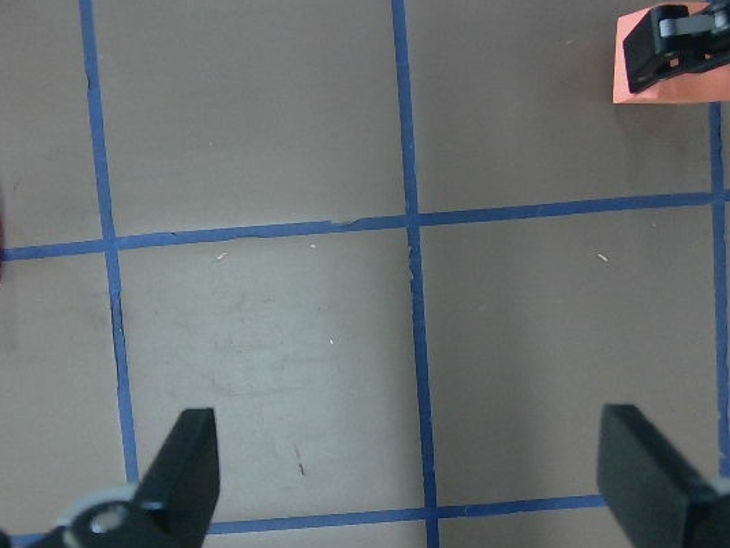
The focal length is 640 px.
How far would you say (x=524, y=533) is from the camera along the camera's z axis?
0.520 meters

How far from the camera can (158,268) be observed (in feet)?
1.653

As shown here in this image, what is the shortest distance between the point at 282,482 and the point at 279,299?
149 millimetres

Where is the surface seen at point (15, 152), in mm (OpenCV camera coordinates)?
(-275, -95, 496)

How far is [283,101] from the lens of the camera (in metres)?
0.493

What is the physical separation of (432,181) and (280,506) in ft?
0.950

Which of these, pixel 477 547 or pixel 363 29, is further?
pixel 477 547

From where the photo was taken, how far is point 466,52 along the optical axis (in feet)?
1.607

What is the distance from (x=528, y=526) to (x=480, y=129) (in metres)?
0.322

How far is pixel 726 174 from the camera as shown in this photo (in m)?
0.497

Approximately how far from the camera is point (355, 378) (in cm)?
51.1

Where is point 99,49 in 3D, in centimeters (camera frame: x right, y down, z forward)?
(-20.6, -17.4, 49.0)

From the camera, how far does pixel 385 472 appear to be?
20.35 inches

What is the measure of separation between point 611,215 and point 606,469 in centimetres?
39.5

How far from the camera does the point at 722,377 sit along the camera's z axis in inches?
20.05

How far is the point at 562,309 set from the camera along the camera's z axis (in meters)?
0.505

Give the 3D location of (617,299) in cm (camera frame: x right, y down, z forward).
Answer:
(20.0, 2.0, 50.5)

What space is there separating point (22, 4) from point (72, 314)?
24.4 cm

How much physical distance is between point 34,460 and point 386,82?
16.34 inches
